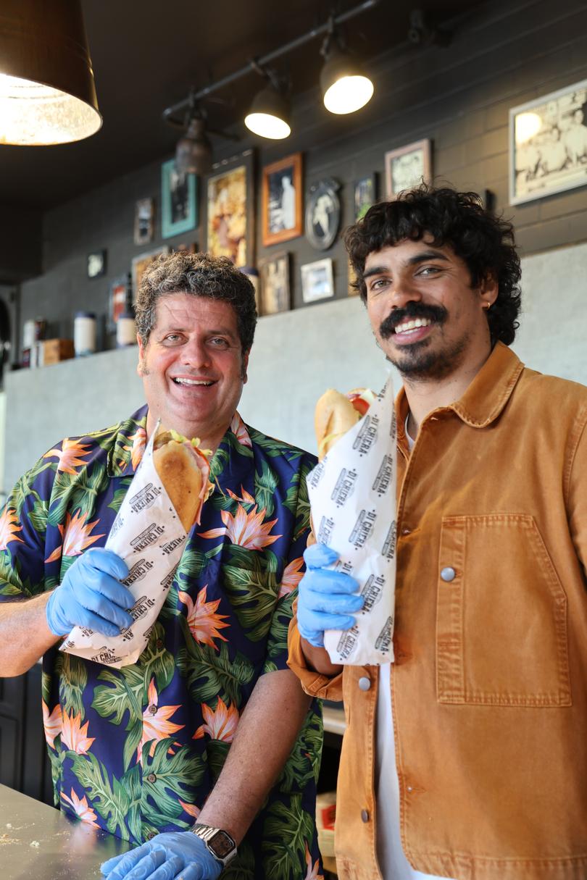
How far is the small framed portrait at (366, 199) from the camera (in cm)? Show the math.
Edges: (375, 173), (357, 220)
True size: about 25.5 cm
Size in pixels = sqrt((375 - 357)^2 + (220 - 173)^2) = 50 px
Focal length: about 820 px
Distance = focal length * true size / size in pixels = 820 * 25.5 / 50 = 418.2 cm
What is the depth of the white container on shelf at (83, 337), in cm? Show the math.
Edges: (84, 312), (83, 356)
True size: about 31.4 cm
Size in pixels = sqrt((84 - 83)^2 + (356 - 312)^2) = 44 px
Distance = focal length * true size / size in pixels = 820 * 31.4 / 44 = 585.2 cm
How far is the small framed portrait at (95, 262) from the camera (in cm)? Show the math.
Edges: (96, 251), (96, 278)
True size: about 19.9 cm
Size in pixels = 278 - 251 = 27 px
Distance = focal length * true size / size in pixels = 820 * 19.9 / 27 = 604.4 cm
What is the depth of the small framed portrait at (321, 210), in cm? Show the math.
Edges: (324, 180), (324, 251)
True size: about 37.8 cm
Size in pixels = 251 - 180 = 71 px
Distance = focal length * true size / size in pixels = 820 * 37.8 / 71 = 436.6 cm
